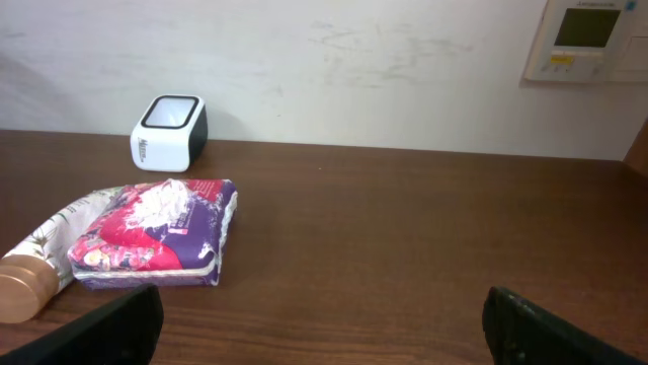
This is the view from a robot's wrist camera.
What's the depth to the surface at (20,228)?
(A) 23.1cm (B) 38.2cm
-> (B)
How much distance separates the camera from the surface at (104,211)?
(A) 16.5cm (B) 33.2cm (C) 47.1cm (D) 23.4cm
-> (B)
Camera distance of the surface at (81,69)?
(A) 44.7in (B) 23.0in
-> (B)
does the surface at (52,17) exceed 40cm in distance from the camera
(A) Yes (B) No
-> (A)
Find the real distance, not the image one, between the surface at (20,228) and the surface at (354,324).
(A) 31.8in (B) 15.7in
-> (B)
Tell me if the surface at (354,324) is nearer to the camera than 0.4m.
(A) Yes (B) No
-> (A)
